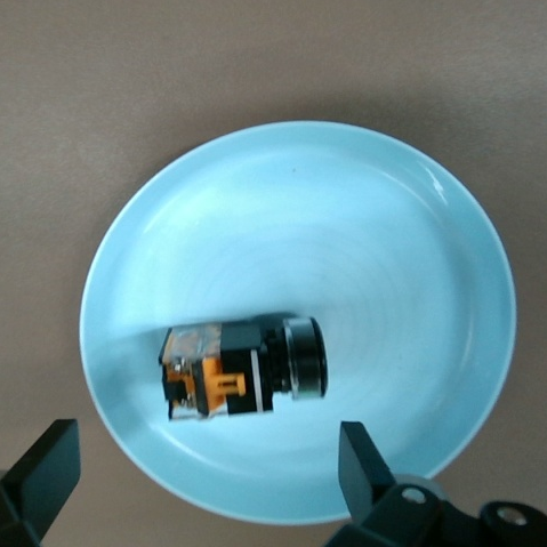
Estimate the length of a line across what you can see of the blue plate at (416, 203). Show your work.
Physical size ≈ 18.4 cm
Opposite edges: (100, 412), (494, 228)
Size in pixels = √((494 - 100)² + (412 - 228)²) = 435 px
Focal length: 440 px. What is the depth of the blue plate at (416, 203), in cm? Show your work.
Depth = focal length · physical size / size in pixels = 440 · 18.4 / 435 = 18.6 cm
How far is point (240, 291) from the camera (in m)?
0.20
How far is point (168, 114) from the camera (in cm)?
18.2
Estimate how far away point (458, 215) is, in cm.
18.0
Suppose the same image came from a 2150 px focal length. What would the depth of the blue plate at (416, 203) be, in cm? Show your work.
Depth = focal length · physical size / size in pixels = 2150 · 18.4 / 435 = 90.9 cm
